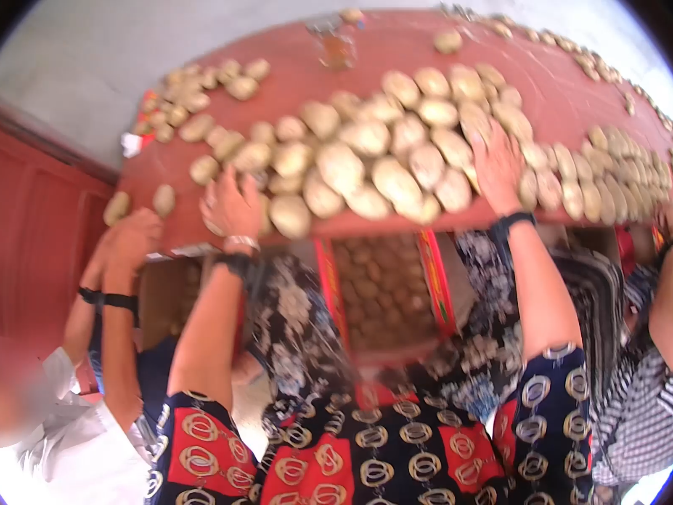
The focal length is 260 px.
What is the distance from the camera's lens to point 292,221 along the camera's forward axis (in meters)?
0.385

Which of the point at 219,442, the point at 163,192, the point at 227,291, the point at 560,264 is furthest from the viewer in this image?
the point at 163,192

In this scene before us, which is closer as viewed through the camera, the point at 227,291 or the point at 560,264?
the point at 227,291

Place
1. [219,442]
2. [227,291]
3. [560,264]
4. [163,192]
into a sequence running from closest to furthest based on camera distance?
[219,442] < [227,291] < [560,264] < [163,192]

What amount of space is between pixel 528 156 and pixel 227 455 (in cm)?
58.7

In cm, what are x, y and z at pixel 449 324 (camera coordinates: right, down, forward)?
(24.8, 15.4, 51.2)

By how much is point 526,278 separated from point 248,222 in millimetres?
380

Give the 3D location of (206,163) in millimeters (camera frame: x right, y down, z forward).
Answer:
(-252, -179, 442)

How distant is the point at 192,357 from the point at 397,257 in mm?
619

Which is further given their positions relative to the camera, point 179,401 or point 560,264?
point 560,264

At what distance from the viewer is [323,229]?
0.415 m

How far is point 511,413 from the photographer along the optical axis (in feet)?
0.602

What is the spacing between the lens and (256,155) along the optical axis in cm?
38.9

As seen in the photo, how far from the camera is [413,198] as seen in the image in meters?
0.335

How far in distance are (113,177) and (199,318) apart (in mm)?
744

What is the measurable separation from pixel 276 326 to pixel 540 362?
418mm

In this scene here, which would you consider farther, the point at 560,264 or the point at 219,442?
the point at 560,264

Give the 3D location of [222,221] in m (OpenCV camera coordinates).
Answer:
(-0.179, -0.051, 0.381)

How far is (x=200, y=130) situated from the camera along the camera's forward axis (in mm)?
478

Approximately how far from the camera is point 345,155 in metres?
0.339

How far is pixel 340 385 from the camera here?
43.5cm

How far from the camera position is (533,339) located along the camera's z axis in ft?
0.682

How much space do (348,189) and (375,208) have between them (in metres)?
0.052
